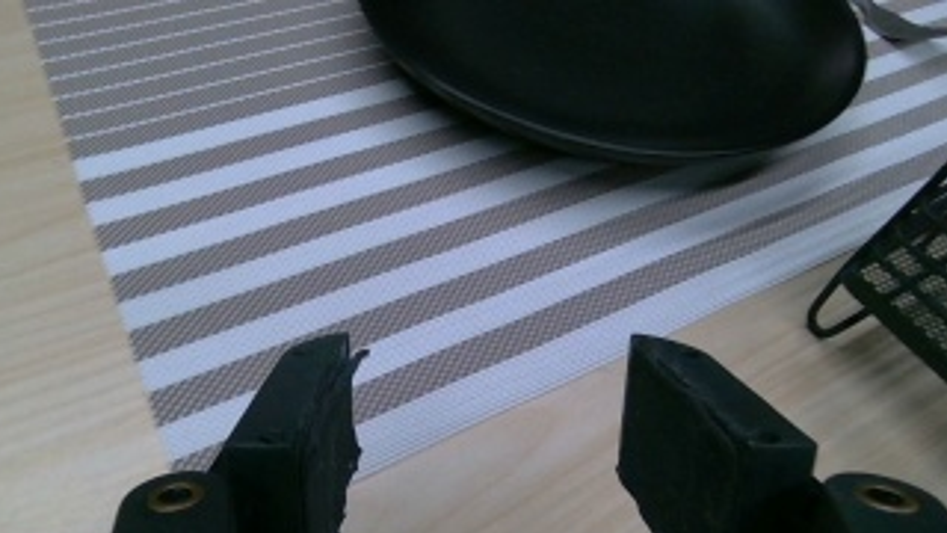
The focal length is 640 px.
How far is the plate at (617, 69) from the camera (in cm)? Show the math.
Physical size ≈ 17.1 cm
Edges: (415, 81), (862, 81)
Size in the image = 862 − 415 = 447 px
Depth = focal length × physical size / size in the image = 640 × 17.1 / 447 = 24.5 cm
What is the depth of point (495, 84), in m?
0.252
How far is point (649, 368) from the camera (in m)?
0.092
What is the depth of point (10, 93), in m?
0.240
